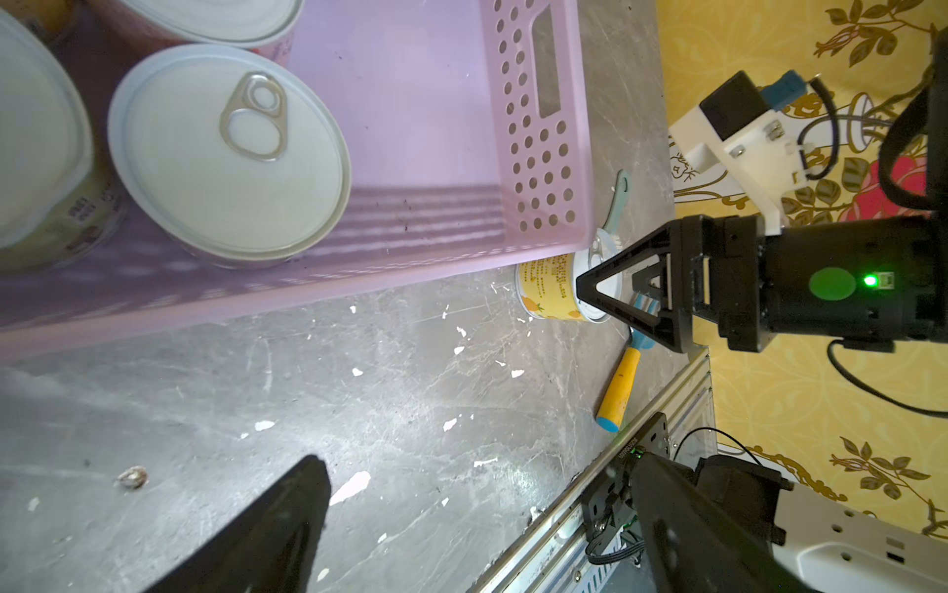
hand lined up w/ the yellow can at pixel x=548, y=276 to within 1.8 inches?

No

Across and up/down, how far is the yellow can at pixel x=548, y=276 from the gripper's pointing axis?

0.060 meters right / 0.029 meters down

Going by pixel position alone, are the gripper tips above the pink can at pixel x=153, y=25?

No

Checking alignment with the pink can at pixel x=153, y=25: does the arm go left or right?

Left

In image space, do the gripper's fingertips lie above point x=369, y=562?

Yes

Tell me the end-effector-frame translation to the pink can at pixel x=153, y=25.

0.112 meters left / 0.112 meters up / 0.078 meters forward

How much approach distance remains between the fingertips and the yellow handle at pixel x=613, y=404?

0.219 meters

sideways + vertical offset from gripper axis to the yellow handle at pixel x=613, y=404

0.158 meters right / 0.194 meters down

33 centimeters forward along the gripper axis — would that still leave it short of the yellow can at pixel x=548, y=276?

No

